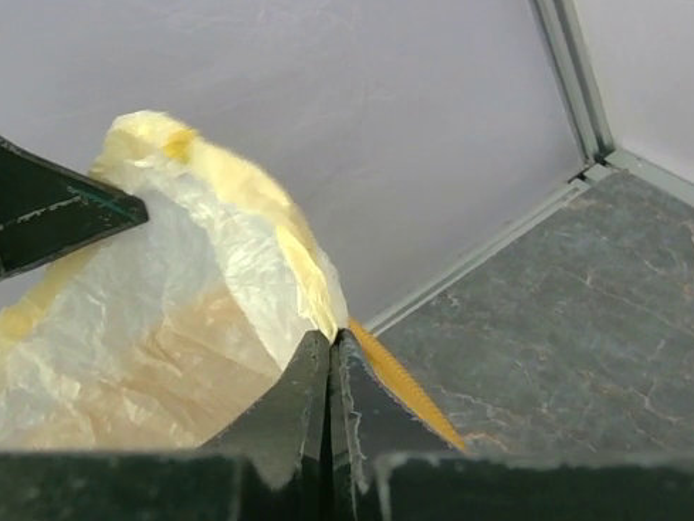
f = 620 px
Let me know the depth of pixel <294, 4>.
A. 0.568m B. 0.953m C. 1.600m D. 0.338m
A
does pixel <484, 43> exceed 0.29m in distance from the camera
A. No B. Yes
B
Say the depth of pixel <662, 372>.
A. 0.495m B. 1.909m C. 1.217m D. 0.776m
A
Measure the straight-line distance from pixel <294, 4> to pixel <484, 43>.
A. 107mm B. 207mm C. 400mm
B
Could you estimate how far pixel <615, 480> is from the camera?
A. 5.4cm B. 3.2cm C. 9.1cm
B
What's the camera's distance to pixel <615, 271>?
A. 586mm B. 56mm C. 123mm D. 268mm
A
